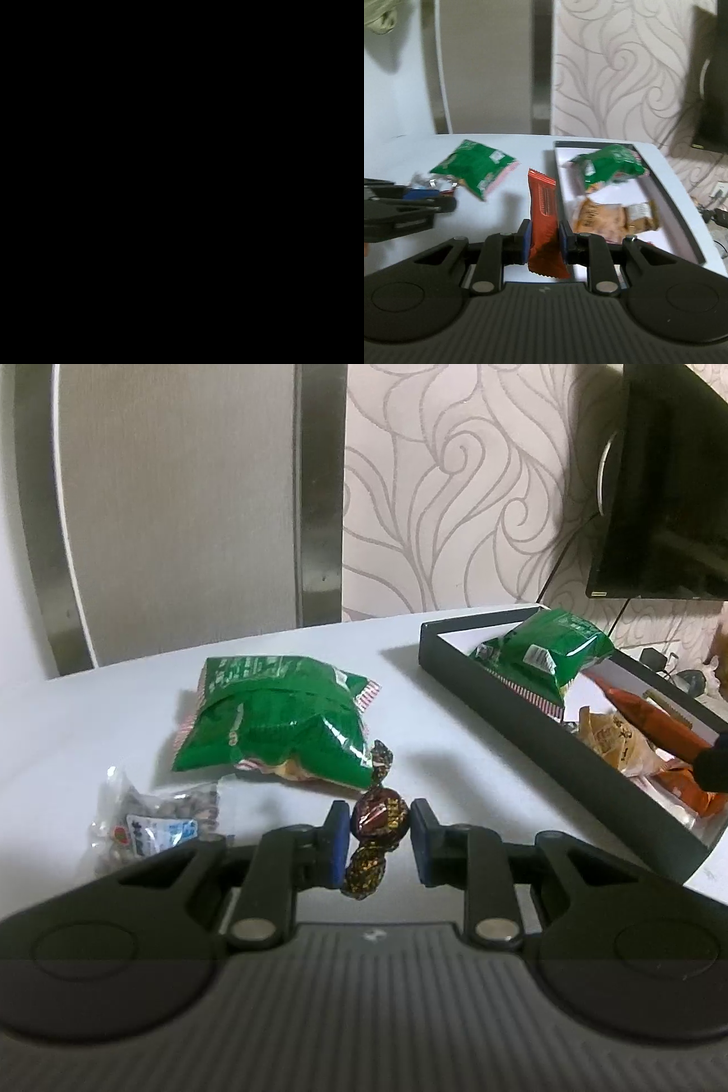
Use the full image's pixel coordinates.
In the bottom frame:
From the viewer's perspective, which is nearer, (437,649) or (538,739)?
(538,739)

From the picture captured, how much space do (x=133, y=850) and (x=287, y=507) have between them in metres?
0.389

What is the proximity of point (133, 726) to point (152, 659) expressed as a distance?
0.114 metres

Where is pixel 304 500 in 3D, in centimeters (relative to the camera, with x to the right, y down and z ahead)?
(-6.8, -25.2, 41.2)

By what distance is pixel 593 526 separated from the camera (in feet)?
2.037

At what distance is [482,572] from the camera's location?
0.615 meters

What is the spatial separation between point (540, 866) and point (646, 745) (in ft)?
0.728

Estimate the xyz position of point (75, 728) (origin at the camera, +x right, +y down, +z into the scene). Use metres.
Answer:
(-0.245, 0.003, 0.290)

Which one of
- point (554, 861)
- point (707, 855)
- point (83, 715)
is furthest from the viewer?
point (83, 715)

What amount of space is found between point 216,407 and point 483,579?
1.558ft

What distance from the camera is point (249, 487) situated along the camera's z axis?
38.8 centimetres

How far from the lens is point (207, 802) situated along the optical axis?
0.208 m

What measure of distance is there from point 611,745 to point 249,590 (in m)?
0.413

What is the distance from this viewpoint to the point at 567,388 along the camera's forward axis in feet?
1.450

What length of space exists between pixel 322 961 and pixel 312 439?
470 millimetres

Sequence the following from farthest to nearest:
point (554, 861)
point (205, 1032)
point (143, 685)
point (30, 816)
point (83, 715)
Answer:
point (143, 685), point (83, 715), point (30, 816), point (554, 861), point (205, 1032)

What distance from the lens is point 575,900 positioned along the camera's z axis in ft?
0.209

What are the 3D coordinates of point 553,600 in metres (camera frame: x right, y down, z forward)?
(0.354, -0.238, 0.696)

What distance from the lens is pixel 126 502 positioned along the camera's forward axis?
0.346m

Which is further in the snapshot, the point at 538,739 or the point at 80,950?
the point at 538,739

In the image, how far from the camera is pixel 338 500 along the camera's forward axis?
422mm

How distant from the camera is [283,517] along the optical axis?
16.66 inches
